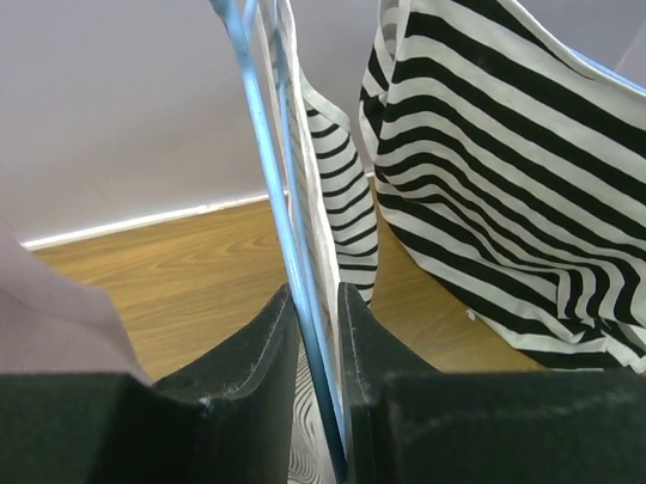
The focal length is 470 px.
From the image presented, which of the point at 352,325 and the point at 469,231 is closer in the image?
the point at 352,325

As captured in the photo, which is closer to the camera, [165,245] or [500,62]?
[500,62]

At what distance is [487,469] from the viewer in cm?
3.0

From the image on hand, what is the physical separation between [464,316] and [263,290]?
245 millimetres

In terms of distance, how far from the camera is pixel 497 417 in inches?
1.25

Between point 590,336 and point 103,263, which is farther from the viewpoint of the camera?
point 103,263

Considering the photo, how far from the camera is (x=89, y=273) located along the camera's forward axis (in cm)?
61.7

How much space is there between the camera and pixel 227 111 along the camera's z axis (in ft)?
1.70

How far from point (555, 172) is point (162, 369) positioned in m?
0.46

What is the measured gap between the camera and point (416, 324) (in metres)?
0.55

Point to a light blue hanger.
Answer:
[267, 148]

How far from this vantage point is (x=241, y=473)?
0.06 meters

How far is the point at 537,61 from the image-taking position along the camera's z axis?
10.98 inches

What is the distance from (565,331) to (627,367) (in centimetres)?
8.1

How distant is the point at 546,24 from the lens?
1.654 feet

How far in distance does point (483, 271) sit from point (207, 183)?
36.5 centimetres

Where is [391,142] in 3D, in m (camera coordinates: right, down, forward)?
(0.061, -0.088, 0.414)

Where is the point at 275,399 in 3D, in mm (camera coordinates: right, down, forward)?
(-9, 30, 89)
